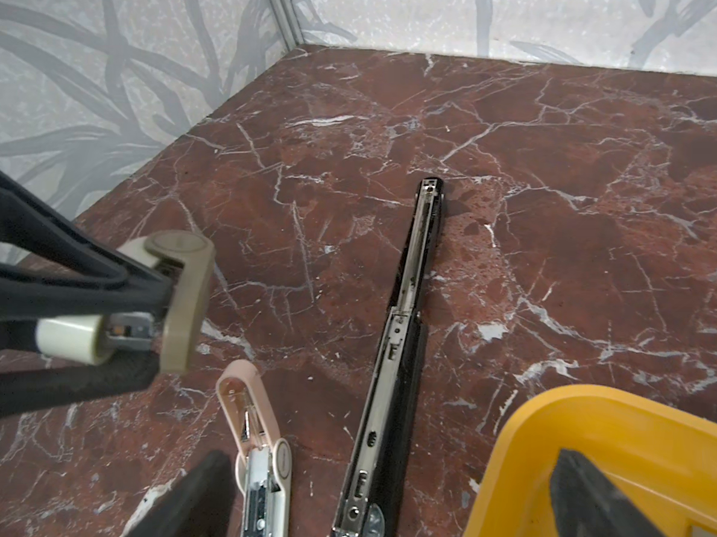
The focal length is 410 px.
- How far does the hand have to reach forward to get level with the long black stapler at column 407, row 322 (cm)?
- 17.2 cm
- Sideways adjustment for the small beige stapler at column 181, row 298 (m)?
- 0.067 m left
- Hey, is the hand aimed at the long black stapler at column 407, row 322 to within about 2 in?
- no
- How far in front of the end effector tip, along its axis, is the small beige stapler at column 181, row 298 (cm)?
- 5.3 cm
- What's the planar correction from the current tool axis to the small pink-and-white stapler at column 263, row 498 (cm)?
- 7.5 cm left, 16.1 cm down
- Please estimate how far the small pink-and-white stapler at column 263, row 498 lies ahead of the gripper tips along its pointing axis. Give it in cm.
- 9.6 cm
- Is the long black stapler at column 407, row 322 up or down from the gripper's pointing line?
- down
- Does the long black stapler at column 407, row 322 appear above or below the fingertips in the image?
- above
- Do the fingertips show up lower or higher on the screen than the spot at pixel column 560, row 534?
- higher
